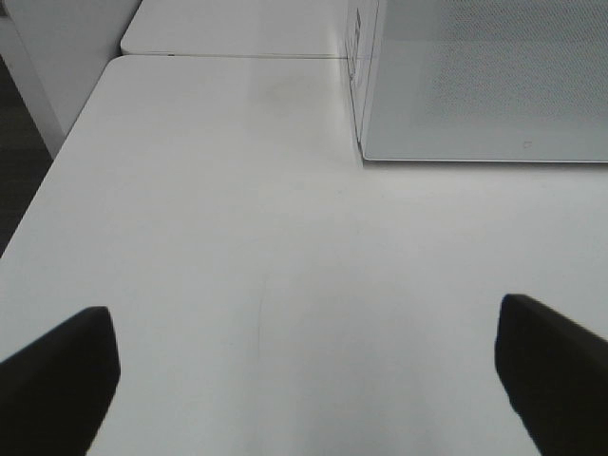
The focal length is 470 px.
Operator: Does the spot at pixel (496, 204) appear closer to the camera than the spot at pixel (101, 340) in this picture? Format: JSON
Robot: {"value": false}
Operator: Is distance camera to the spot at pixel (378, 237) smaller than 30cm? Format: JSON
Robot: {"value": false}
Operator: Which is at a greater distance from the camera, the spot at pixel (169, 325) or the spot at pixel (229, 167)? Format: JSON
Robot: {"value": "spot at pixel (229, 167)"}
Operator: please estimate depth for the spot at pixel (462, 235)
Measure in centimetres. Format: JSON
Robot: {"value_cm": 47.7}
Operator: the spot at pixel (533, 431) further than 23cm from cam
Format: JSON
Robot: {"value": false}
Operator: How far is it from the spot at pixel (101, 340) over to the spot at pixel (496, 204) in centimetres? Format: JSON
Robot: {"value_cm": 47.2}
